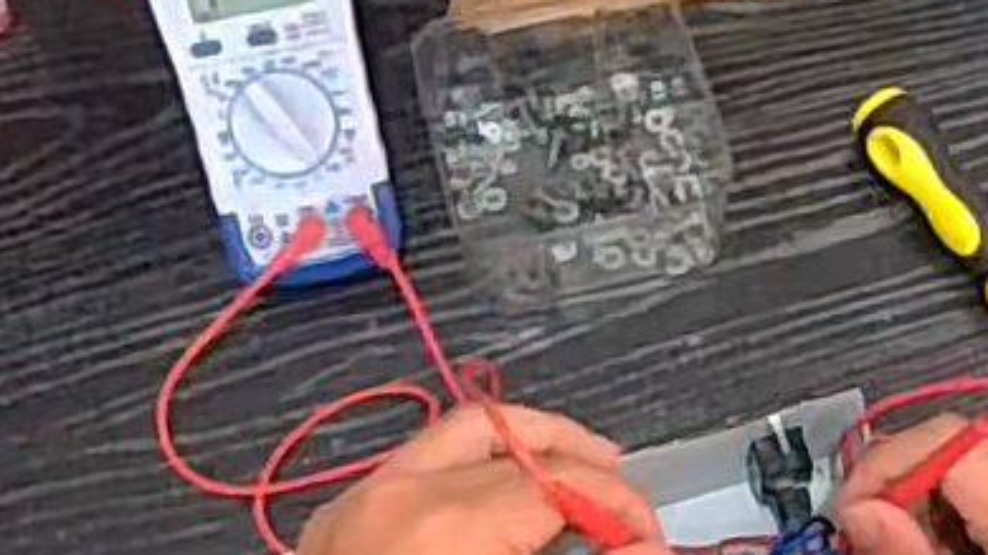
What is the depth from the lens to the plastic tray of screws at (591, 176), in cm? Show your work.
Edge pixels: (432, 157), (733, 158)
Physical size across the line of sight ≈ 11.7 cm
Size in pixels = sqrt((733 - 432)^2 + (158 - 157)^2) = 301 px
Focal length ≈ 1500 px
Distance = focal length * physical size / size in pixels = 1500 * 11.7 / 301 = 58.3 cm
